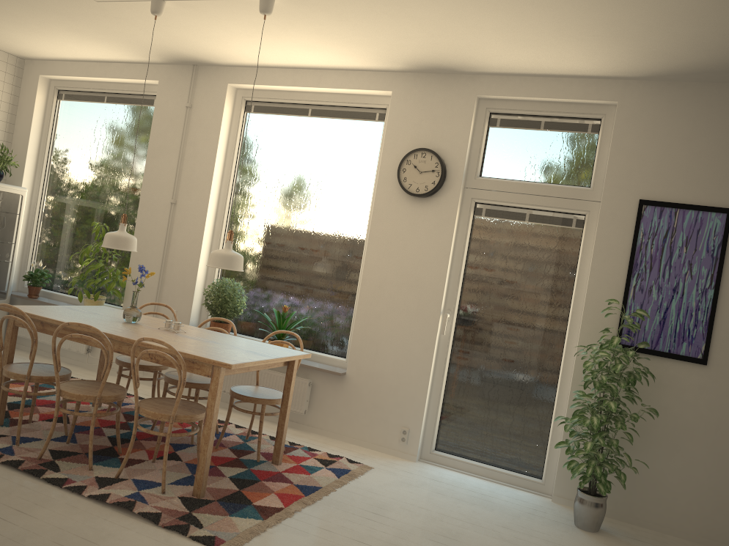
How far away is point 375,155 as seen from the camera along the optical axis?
5266mm

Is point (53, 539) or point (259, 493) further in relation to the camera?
point (259, 493)

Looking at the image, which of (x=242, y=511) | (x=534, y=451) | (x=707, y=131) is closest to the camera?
(x=242, y=511)

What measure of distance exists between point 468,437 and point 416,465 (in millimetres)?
437

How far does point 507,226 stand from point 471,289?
529 mm

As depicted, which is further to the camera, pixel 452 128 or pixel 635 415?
pixel 452 128

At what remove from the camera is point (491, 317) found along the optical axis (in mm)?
4775

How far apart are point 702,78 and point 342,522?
349 cm

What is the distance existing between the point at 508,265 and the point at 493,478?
1.53 metres

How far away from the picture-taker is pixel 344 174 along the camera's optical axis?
5369mm

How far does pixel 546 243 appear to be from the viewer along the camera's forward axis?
15.2ft

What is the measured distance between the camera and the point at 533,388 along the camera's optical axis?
182 inches

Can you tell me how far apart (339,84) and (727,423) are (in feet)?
12.0

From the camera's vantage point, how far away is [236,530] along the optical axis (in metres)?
3.16

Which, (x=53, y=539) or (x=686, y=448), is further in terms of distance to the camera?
(x=686, y=448)

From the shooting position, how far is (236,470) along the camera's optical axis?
4.01 metres

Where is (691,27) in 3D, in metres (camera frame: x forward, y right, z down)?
(3.42, 1.73, -1.30)

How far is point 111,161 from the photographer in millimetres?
6375

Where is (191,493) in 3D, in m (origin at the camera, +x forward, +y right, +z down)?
(3.51, -0.93, 1.19)

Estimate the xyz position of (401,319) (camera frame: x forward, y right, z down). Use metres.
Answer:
(4.92, 0.28, 0.35)

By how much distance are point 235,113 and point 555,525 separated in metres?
4.17

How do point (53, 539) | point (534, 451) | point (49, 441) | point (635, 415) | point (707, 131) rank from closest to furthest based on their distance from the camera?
1. point (53, 539)
2. point (49, 441)
3. point (635, 415)
4. point (707, 131)
5. point (534, 451)

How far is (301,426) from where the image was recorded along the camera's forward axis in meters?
5.20
